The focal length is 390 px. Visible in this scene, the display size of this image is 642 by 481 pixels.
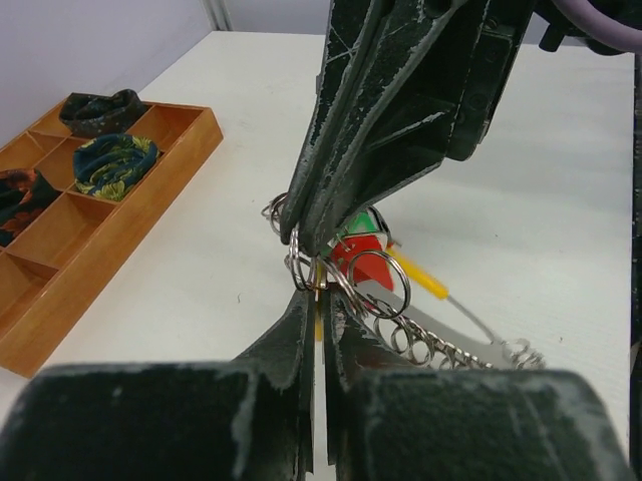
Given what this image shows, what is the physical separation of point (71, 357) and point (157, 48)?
569 mm

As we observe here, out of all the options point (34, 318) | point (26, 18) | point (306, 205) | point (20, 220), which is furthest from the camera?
point (26, 18)

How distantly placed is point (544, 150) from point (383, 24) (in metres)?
0.374

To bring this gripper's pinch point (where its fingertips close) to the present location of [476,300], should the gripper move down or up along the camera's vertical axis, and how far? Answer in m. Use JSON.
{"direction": "down", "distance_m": 0.031}

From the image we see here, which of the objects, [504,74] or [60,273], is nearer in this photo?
[504,74]

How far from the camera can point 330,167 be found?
0.382 feet

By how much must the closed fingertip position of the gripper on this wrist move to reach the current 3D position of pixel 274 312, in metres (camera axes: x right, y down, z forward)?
(-0.044, 0.044, 0.195)

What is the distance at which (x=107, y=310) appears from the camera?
1.227ft

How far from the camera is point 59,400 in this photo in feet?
0.104

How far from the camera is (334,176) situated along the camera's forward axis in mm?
116

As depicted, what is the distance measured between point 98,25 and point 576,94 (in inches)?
26.75

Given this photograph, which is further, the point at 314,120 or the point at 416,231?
the point at 416,231

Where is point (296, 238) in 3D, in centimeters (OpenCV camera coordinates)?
(-0.9, 0.0, 11.7)

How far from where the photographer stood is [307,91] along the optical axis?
0.565 metres

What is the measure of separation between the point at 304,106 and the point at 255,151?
10.5 centimetres

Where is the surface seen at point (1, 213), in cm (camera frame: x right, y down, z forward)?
(-32.8, -2.6, 38.9)

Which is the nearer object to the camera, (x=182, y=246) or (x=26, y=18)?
(x=182, y=246)

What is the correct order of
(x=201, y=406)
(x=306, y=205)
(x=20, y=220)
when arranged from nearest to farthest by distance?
(x=201, y=406)
(x=306, y=205)
(x=20, y=220)

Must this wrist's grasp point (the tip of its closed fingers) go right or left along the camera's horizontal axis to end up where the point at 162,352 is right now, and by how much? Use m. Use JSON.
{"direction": "left", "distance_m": 0.141}

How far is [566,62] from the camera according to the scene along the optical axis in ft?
1.687

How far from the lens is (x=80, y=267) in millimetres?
362

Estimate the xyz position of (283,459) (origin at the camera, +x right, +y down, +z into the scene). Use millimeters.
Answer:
(-6, 30, 53)

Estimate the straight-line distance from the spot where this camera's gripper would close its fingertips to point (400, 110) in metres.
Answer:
0.072

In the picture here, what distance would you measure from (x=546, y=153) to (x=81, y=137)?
1.801ft

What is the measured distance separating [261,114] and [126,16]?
1.012 ft

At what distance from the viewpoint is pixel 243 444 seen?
0.031m

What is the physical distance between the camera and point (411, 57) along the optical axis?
4.43 inches
